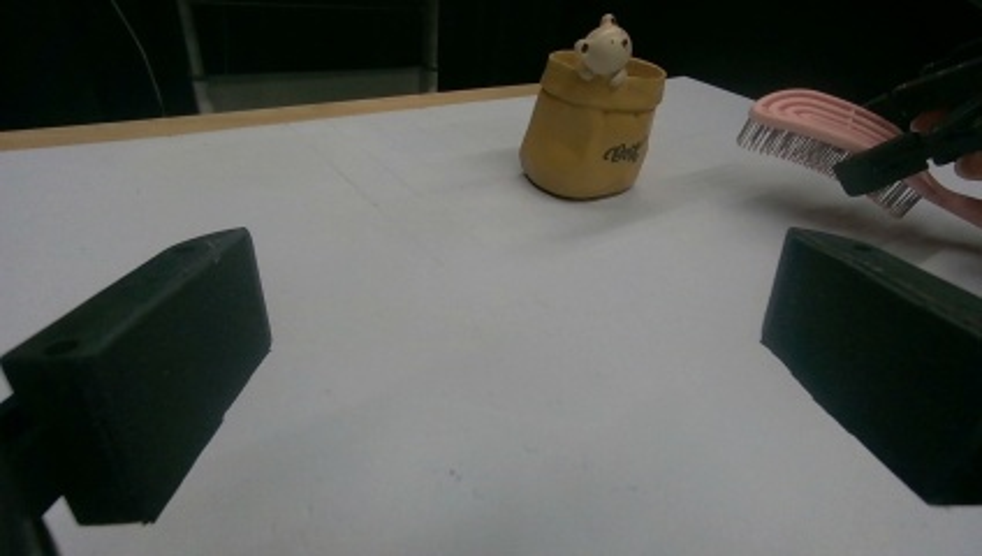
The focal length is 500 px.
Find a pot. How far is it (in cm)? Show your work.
Pixel: (591, 126)
Endpoints: (569, 197), (604, 80)
Apparent span = sqrt((604 - 569)^2 + (197 - 80)^2) = 122 px
Real span ≈ 7.3 cm
Distance from the camera = focal length * real span / apparent span = 500 * 7.3 / 122 = 29.9 cm
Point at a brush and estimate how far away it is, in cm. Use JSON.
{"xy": [830, 137], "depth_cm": 31.1}
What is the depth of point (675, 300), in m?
0.251
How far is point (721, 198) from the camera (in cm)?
36.6
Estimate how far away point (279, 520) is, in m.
0.141
